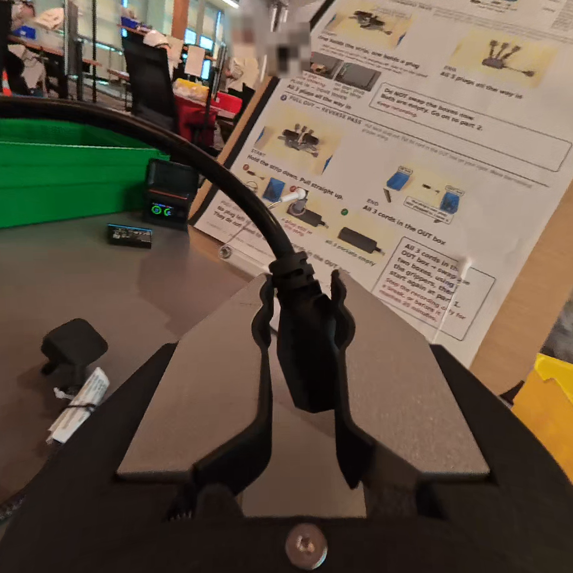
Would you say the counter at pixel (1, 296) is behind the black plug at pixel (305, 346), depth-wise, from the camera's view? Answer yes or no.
Yes.
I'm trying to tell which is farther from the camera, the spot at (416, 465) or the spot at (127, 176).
spot at (127, 176)
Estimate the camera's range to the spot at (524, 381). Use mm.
296
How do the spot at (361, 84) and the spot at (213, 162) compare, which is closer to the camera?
spot at (213, 162)
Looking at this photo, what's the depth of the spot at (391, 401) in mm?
74
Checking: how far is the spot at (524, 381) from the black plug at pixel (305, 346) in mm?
274
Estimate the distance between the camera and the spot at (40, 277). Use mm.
379
